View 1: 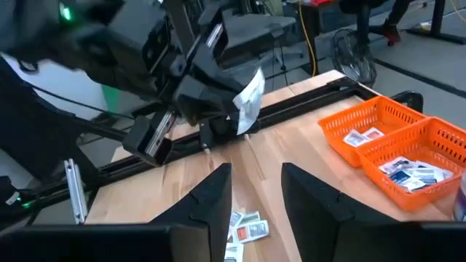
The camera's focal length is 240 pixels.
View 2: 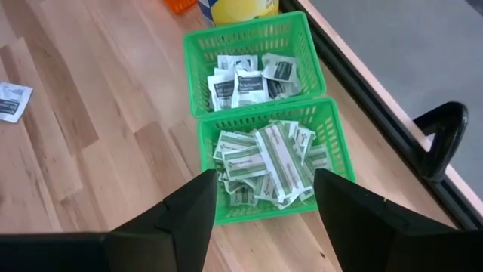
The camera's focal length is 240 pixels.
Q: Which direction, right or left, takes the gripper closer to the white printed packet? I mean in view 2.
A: left
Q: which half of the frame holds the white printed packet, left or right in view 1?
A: right
